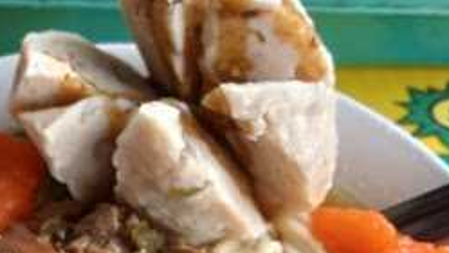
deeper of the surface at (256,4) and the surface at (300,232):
the surface at (300,232)
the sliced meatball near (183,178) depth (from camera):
0.320 m
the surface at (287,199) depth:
0.344 m
